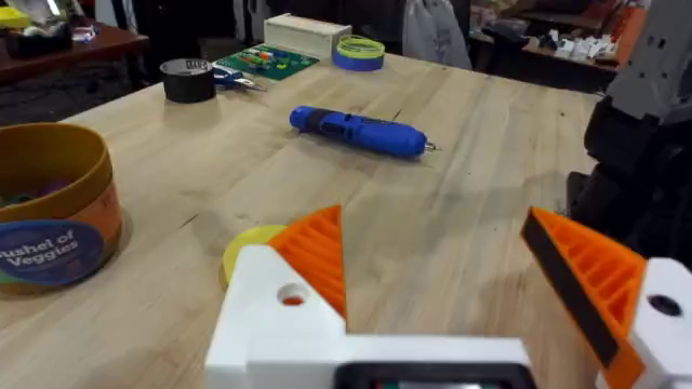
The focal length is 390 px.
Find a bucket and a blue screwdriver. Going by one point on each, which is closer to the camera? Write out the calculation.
Bucket: at (61, 223), depth ≈ 30.1 cm
Blue screwdriver: at (393, 138), depth ≈ 54.4 cm
Compare the depths: 30.1 < 54.4
Answer: bucket
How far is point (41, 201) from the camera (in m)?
0.283
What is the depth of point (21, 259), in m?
0.300
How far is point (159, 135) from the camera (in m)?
0.568
